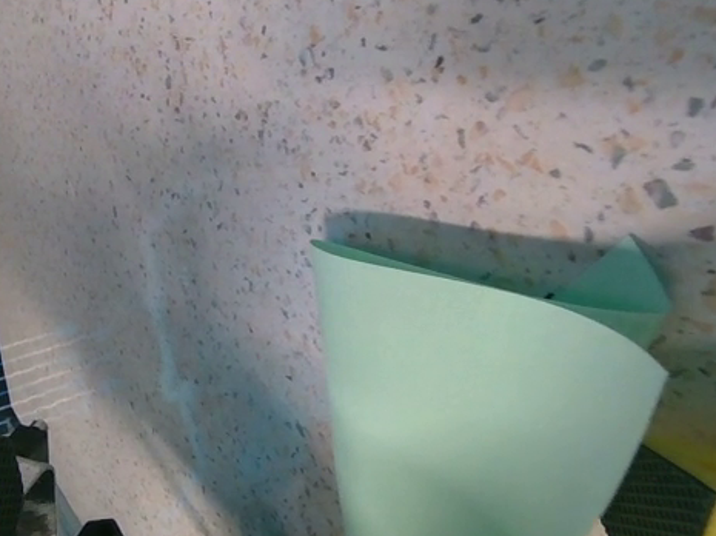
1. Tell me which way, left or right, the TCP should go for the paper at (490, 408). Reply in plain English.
The answer is right.
